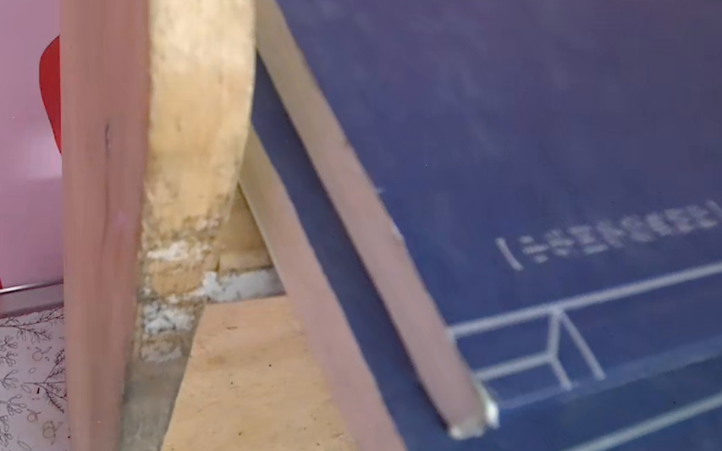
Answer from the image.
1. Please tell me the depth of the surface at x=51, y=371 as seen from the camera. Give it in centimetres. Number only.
47.4
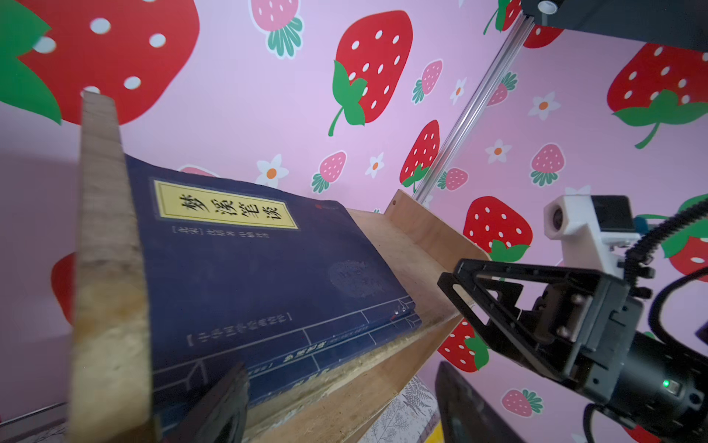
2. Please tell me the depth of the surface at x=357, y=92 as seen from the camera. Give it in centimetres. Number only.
44.7
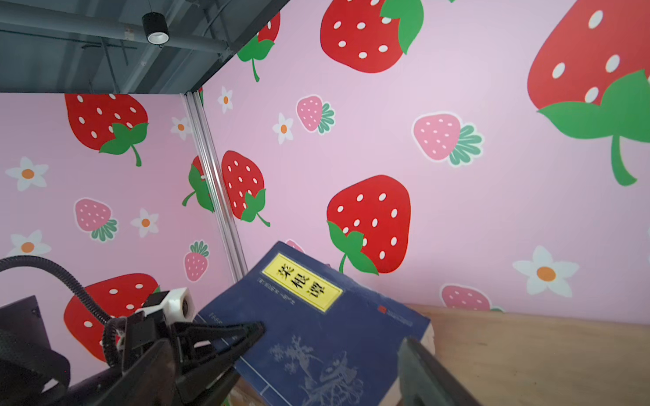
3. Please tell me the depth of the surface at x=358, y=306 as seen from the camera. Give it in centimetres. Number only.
28.0
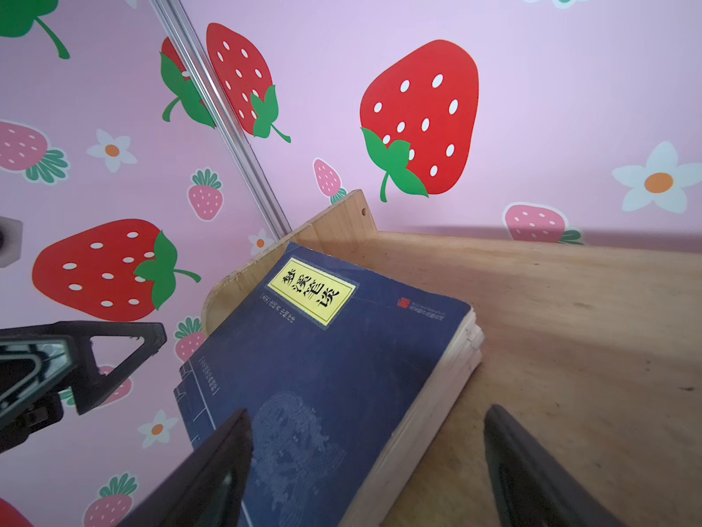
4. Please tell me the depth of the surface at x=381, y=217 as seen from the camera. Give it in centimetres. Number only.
50.9
